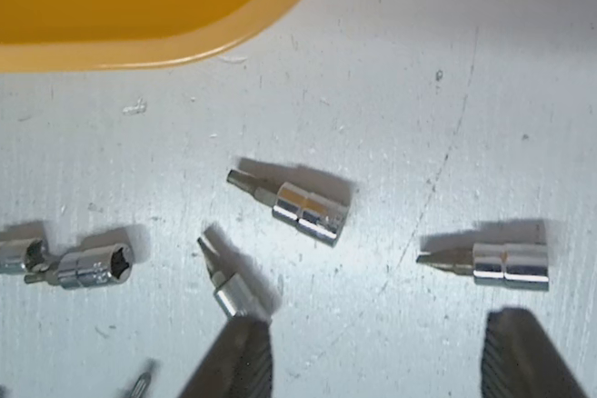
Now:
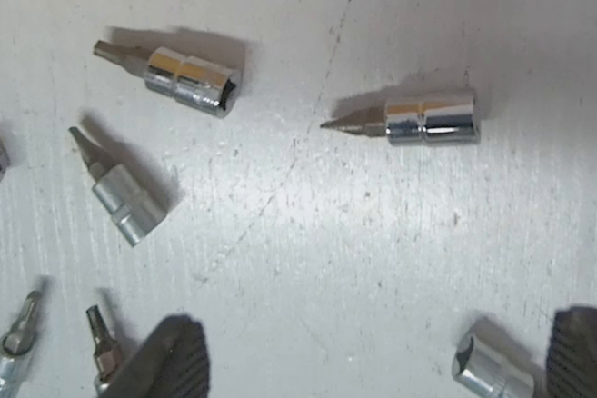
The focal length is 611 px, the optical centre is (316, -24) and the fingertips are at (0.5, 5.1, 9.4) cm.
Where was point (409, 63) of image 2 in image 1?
[491, 213]
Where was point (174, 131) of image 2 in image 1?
[283, 248]
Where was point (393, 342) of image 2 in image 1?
out of view
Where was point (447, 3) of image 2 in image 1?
[526, 170]
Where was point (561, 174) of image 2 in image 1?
out of view
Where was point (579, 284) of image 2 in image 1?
out of view
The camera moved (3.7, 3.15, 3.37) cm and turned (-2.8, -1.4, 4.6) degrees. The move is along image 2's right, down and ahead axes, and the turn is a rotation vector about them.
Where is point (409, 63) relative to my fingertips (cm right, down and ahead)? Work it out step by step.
Same point in image 1: (491, 213)
Lens distortion: small
With the camera's turn undone = (491, 213) rotated by (2.8, 1.4, -4.6) degrees = (521, 166)
Disparity in x = 521 - 409 = 112 px
Pixels from centre = 521 - 316 = 205 px
Depth = (focal length · move right - pixels from centre · move ahead) / disparity = (611 · 3.7 - 205 · 3.37) / 112 = (2260.7 - 690.85) / 112 = 1569.85 / 112 = 14.0 cm
Right of the camera ≈ 2.1 cm
Down from the camera ≈ 1.8 cm
From the fingertips = (right, down, depth) - fingertips = (2.1, 1.8, 14.0) - (0.5, 5.1, 9.4) = (1.6, -3.3, 4.6) cm
Would the fingertips close on that exact spot? no
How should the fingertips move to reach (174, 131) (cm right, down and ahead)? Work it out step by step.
Same point in image 1: (283, 248)
Lens distortion: small
With the camera's turn undone = (283, 248) rotated by (2.8, 1.4, -4.6) degrees = (319, 214)
Disparity in x = 319 - 174 = 145 px
Pixels from centre = 319 - 316 = 3 px
Depth = (focal length · move right - pixels from centre · move ahead) / disparity = (611 · 3.7 - 3 · 3.37) / 145 = (2260.7 - 10.11) / 145 = 2250.59 / 145 = 15.5 cm
Right of the camera ≈ -3.6 cm
Down from the camera ≈ 3.7 cm
From the fingertips = (right, down, depth) - fingertips = (-3.6, 3.7, 15.5) - (0.5, 5.1, 9.4) = (-4.1, -1.4, 6.1) cm
Would the fingertips close on that exact spot? no
